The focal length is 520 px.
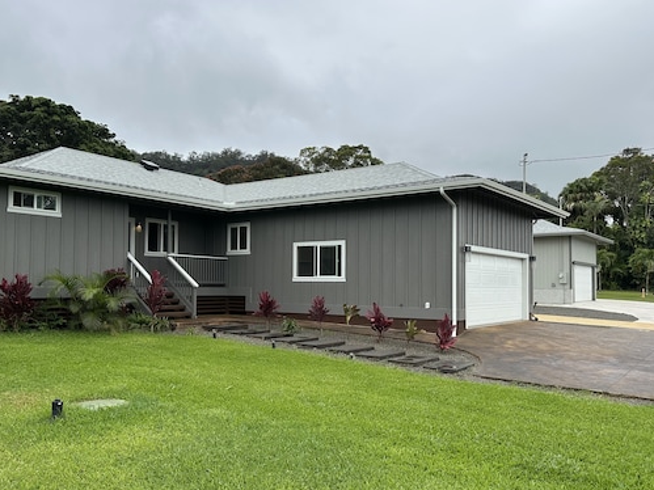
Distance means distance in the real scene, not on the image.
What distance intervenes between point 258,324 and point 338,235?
2.90 meters

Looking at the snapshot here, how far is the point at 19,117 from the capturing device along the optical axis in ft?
105

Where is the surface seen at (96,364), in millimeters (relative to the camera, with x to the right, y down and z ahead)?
(-3064, 1594, 6720)

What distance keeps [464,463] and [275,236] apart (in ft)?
34.5

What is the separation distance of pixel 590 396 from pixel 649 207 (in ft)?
136

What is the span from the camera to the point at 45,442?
3.77m

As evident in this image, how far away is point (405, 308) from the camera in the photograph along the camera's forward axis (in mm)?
11824

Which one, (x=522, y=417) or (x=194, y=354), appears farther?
(x=194, y=354)

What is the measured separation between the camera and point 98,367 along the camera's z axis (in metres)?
6.55

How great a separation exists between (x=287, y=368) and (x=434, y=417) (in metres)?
2.73

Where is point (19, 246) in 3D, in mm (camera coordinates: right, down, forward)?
(-6201, 40, 10163)

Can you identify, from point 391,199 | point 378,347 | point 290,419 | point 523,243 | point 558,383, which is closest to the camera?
point 290,419

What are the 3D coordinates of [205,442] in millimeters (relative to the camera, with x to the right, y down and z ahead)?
(-930, 1504, 3888)

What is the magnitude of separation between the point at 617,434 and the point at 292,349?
569 centimetres

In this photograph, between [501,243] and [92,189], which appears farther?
[501,243]

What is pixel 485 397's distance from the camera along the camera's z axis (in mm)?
5913

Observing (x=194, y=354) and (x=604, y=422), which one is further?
(x=194, y=354)

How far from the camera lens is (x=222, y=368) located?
22.6ft

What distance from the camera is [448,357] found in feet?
29.8

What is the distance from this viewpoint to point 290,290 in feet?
44.0

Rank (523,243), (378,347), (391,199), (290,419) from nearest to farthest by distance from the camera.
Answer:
(290,419) < (378,347) < (391,199) < (523,243)

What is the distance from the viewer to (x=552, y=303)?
2302 cm

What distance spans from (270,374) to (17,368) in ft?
10.6
